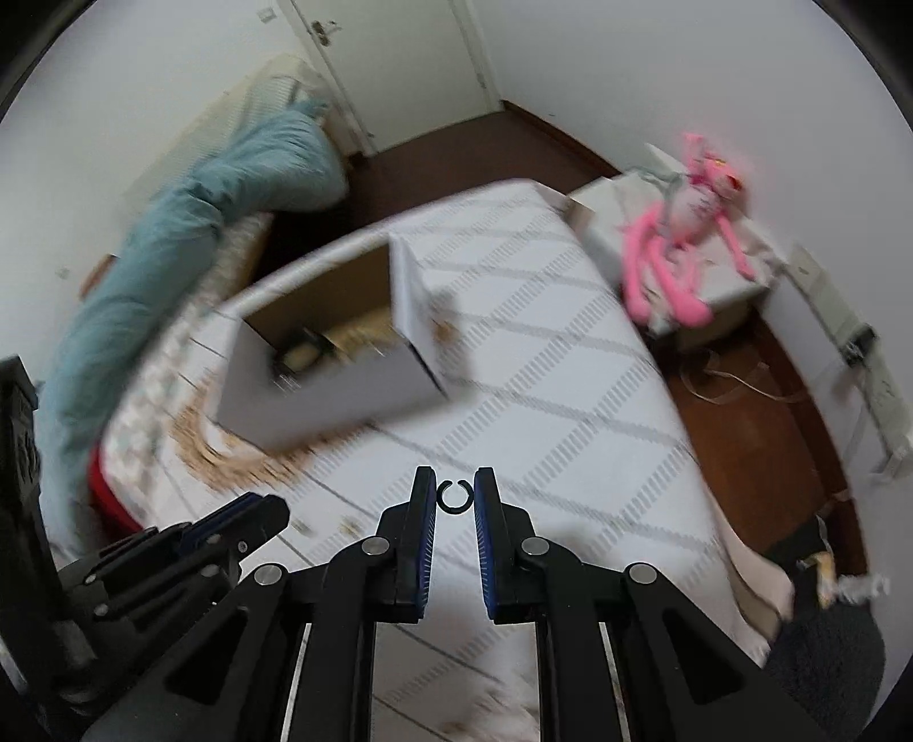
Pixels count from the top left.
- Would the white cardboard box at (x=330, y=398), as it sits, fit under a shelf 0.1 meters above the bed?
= Yes.
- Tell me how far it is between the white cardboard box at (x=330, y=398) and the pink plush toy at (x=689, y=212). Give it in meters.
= 0.705
